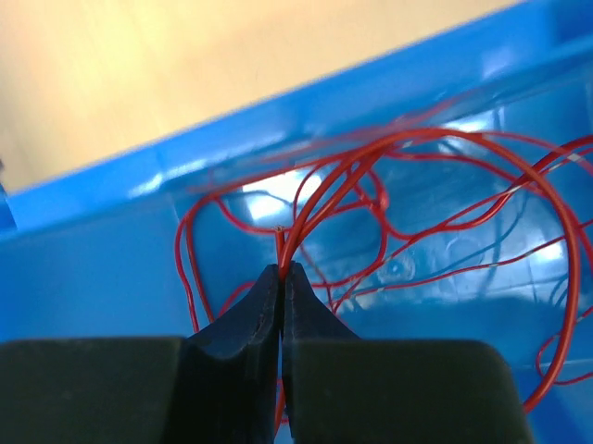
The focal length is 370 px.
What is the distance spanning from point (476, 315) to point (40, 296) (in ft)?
0.916

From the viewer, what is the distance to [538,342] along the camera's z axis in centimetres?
17.7

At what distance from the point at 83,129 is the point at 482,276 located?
23.7 cm

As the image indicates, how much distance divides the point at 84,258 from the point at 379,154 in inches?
7.76

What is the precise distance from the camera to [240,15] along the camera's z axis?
181 millimetres

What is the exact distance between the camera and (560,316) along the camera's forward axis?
0.173m

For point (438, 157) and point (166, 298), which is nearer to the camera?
point (438, 157)

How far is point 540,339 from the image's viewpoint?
17.7 cm

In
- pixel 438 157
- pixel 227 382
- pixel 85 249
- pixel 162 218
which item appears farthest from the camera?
pixel 85 249

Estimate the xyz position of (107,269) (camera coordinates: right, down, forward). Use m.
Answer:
(-0.123, 0.029, 0.234)

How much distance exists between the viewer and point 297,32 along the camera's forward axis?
17.7 cm

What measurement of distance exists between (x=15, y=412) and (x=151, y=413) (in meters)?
0.011

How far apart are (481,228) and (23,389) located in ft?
0.592

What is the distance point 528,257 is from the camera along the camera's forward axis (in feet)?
0.560

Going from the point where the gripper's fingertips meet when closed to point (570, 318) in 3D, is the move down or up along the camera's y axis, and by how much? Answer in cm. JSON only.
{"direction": "down", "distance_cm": 2.4}

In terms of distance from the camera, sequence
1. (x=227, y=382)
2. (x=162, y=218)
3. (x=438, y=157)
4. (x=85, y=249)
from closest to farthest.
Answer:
1. (x=227, y=382)
2. (x=438, y=157)
3. (x=162, y=218)
4. (x=85, y=249)

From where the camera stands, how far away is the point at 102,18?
0.199 meters

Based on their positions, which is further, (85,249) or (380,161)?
(85,249)

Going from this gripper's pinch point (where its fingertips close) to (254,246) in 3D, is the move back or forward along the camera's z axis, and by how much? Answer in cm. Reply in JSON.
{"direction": "forward", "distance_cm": 5.3}

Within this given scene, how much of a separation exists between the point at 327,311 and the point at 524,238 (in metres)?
0.125

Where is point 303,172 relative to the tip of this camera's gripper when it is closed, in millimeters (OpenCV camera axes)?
(8, -46, 38)

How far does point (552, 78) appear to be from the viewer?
0.147 meters

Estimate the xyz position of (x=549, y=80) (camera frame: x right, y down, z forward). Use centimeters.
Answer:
(10.3, -5.9, 14.8)

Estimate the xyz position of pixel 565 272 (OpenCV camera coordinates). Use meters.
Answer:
(0.124, 0.022, 0.168)

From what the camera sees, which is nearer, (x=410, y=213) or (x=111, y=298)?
(x=410, y=213)

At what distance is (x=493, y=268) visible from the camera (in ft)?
0.576

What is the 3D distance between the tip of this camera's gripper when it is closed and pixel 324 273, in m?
0.052
